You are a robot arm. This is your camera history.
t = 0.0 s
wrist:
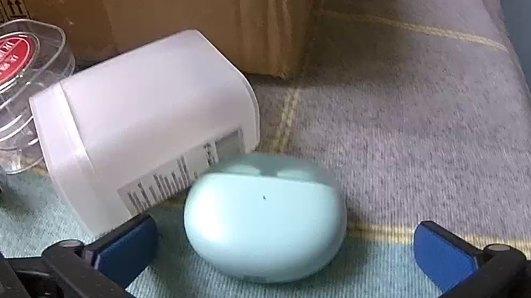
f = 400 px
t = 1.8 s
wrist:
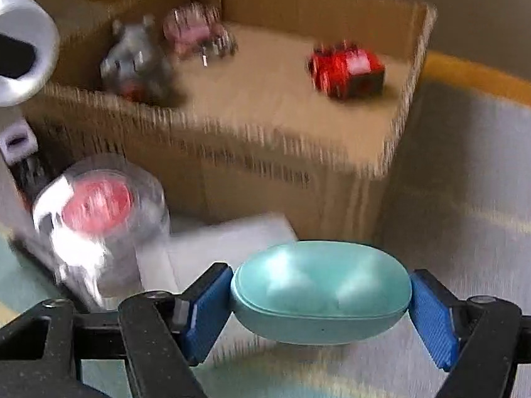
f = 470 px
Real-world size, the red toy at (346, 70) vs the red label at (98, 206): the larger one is the red toy.
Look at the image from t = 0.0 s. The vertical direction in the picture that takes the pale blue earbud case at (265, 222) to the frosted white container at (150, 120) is up.
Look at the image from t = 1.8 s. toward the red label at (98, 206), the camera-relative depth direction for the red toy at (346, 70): closer
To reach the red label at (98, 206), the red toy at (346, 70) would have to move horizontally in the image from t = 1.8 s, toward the left.
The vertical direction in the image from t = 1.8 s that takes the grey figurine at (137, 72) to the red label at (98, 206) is down.
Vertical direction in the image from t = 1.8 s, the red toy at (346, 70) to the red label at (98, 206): down.
